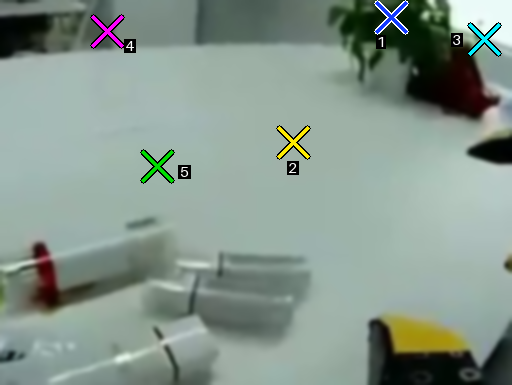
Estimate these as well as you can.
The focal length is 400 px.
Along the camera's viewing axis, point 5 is 539 millimetres out.
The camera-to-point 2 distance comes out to 685 millimetres.
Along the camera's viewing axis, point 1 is 957 millimetres out.
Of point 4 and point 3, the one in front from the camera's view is point 3.
